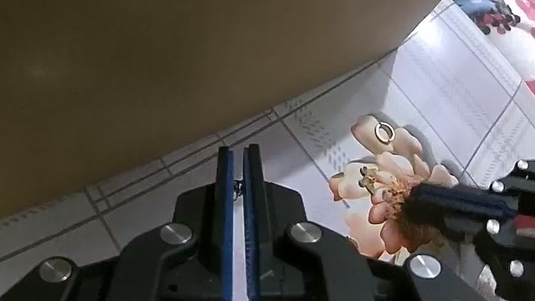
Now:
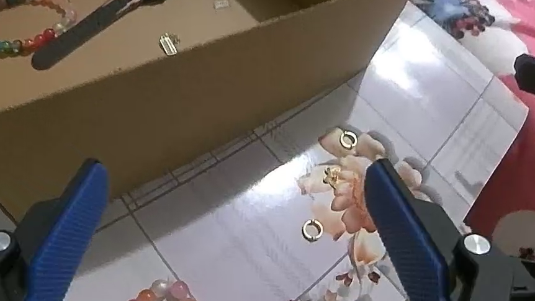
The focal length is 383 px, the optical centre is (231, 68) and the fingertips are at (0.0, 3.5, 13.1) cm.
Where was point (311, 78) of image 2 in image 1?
[343, 48]
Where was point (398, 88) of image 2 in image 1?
[430, 77]
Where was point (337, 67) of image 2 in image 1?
[372, 39]
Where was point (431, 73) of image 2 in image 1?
[463, 66]
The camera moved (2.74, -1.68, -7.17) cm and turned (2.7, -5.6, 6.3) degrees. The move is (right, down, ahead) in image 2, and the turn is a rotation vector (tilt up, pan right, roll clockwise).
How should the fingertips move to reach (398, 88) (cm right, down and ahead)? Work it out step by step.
Same point in image 1: (430, 77)
Lens distortion: too large to triangulate
Estimated depth ≈ 31.5 cm
Right of the camera ≈ 14.7 cm
Down from the camera ≈ 1.7 cm
Offset = (right, down, depth) − fingertips = (14.7, 1.7, 31.5) − (0.0, 3.5, 13.1) = (14.7, -1.8, 18.4) cm
Between the fingers? no
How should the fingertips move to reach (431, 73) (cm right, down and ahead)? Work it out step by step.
Same point in image 1: (463, 66)
Lens distortion: too large to triangulate
Estimated depth ≈ 32.2 cm
Right of the camera ≈ 18.6 cm
Down from the camera ≈ 0.4 cm
Offset = (right, down, depth) − fingertips = (18.6, 0.4, 32.2) − (0.0, 3.5, 13.1) = (18.6, -3.1, 19.1) cm
Between the fingers? no
